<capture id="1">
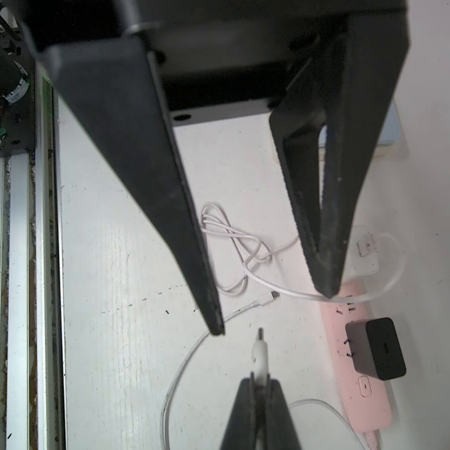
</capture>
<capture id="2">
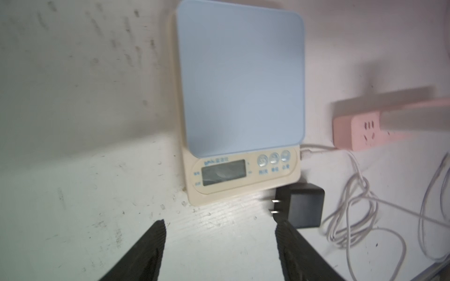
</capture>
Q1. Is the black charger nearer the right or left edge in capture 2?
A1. Right.

